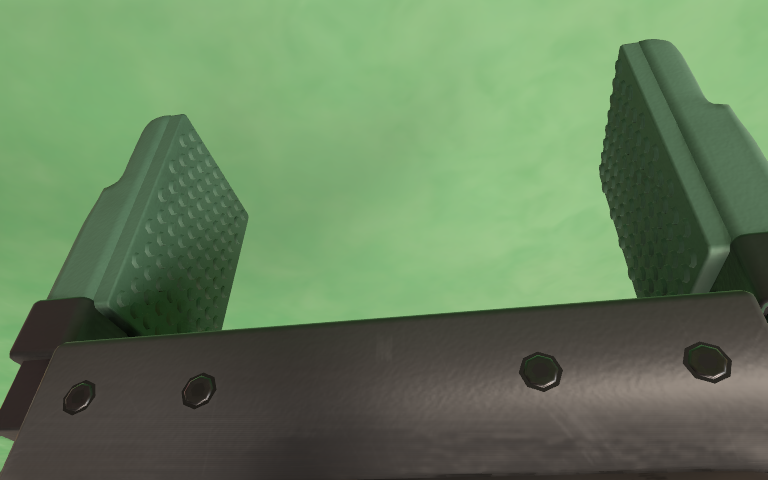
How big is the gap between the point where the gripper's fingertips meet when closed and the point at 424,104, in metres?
0.143

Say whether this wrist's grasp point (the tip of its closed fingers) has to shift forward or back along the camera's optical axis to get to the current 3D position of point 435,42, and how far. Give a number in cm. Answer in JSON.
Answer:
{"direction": "forward", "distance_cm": 10.8}

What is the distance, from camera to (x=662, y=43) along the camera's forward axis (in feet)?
0.337

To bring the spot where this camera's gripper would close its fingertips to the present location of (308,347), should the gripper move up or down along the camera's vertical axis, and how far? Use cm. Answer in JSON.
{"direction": "down", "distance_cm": 3.7}

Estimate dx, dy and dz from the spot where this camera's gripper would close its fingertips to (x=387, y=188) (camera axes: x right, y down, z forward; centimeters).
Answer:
(-0.2, -0.7, 18.3)

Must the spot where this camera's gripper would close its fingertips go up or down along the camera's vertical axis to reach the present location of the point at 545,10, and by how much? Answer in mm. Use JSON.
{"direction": "up", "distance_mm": 75}

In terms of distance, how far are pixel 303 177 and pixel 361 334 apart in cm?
24.3

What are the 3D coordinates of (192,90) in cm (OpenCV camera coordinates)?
(-9.2, -7.2, 25.5)

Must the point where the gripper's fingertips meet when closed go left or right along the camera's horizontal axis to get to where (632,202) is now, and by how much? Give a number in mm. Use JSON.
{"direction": "right", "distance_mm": 46}

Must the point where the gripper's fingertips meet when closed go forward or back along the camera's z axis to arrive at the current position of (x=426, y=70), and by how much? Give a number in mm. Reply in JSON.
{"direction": "forward", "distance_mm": 119}

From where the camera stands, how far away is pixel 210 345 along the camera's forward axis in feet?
0.240

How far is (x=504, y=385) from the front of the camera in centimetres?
6.1

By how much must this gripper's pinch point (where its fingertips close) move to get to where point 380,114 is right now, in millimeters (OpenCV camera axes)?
(-6, -40, 139)

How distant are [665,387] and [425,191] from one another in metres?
0.261

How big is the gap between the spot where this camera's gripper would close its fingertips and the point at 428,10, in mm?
122

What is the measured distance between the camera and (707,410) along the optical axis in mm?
55

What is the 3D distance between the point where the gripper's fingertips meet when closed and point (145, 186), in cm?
5.8

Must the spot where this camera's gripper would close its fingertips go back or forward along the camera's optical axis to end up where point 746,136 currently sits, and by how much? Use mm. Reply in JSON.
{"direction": "back", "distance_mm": 44}

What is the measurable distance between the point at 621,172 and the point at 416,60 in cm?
15.2

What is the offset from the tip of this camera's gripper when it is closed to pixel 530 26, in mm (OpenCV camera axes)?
(60, -70, 102)
